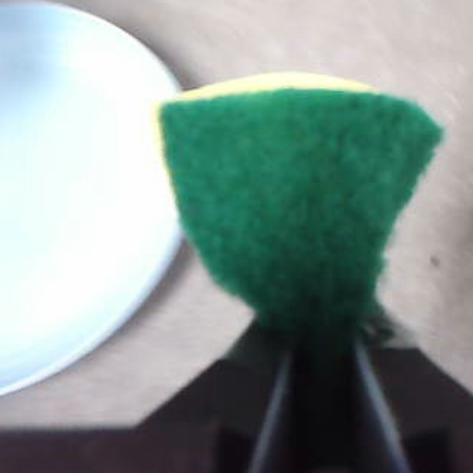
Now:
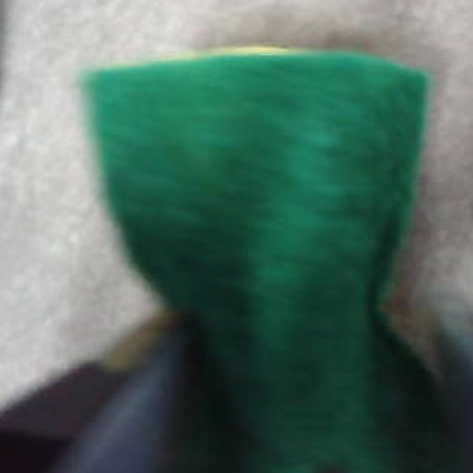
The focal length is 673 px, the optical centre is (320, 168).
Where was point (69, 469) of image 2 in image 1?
on the gripper
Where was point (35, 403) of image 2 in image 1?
on the gripper
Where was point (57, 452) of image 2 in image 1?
on the gripper
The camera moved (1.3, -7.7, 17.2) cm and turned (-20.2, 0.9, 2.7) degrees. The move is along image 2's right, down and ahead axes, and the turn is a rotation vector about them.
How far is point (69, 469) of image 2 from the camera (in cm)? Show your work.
Same point in image 1: it moves with the camera, so can't triangulate
Depth by eye ≈ 7.1 cm
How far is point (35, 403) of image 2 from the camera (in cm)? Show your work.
Same point in image 1: it moves with the camera, so can't triangulate
Depth by eye ≈ 8.5 cm
